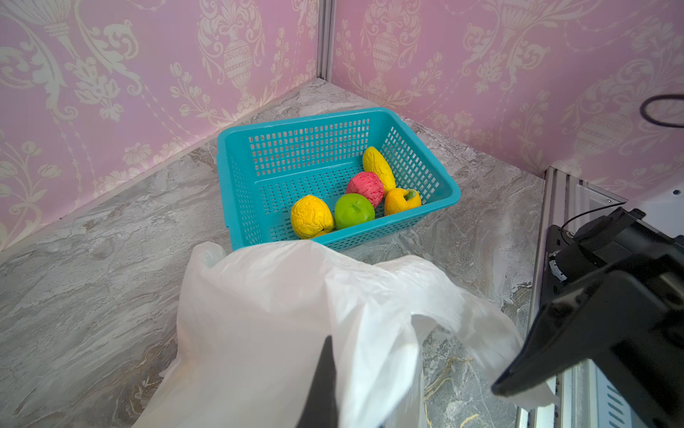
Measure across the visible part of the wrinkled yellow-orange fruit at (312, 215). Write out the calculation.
Real size ~ 6.6 cm
Opposite edges: (291, 223), (330, 210)
Size in pixels = sqrt((330 - 291)**2 + (223 - 210)**2) = 41 px
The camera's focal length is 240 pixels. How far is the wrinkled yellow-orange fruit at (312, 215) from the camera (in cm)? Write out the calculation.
Depth = focal length * real size / size in pixels = 240 * 6.6 / 41 = 38.6 cm
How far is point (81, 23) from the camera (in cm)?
34.0
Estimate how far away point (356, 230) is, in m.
0.32
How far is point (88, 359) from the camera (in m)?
0.30
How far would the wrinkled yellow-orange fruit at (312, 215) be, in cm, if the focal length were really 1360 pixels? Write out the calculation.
Depth = focal length * real size / size in pixels = 1360 * 6.6 / 41 = 218.9 cm
